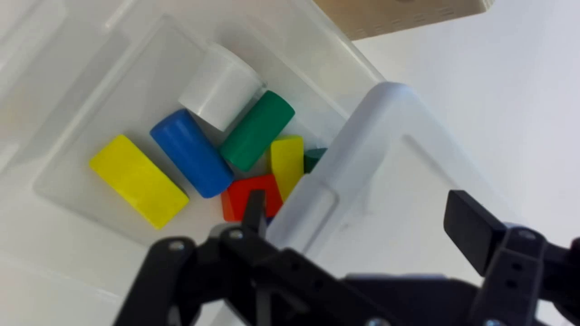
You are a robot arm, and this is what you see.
> Judging by the image, how wide do you think the yellow block at pixel [121, 164] is? A rough figure will do. Don't use digits.
Three centimetres.
> how big is the yellow block at pixel [121, 164] lengthwise
A rough figure will do. Don't use digits.
Six centimetres.
